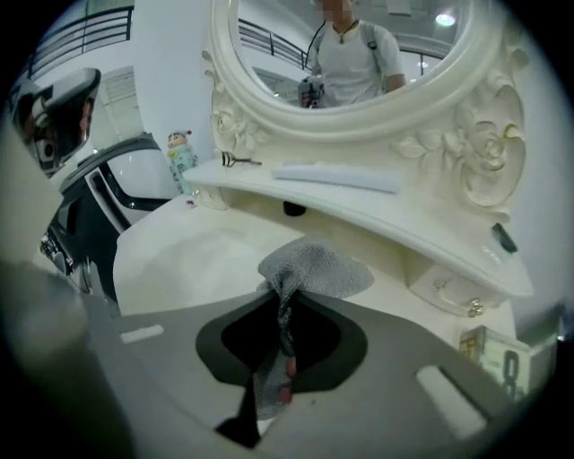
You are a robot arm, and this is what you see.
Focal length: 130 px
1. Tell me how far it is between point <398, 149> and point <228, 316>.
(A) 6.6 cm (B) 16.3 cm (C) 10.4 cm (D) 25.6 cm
D
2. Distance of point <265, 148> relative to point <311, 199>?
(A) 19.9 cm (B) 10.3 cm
A
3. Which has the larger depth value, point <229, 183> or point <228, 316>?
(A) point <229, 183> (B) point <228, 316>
A
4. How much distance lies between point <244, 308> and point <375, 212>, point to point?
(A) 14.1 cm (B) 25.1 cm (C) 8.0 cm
A
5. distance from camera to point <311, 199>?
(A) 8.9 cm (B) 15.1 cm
B
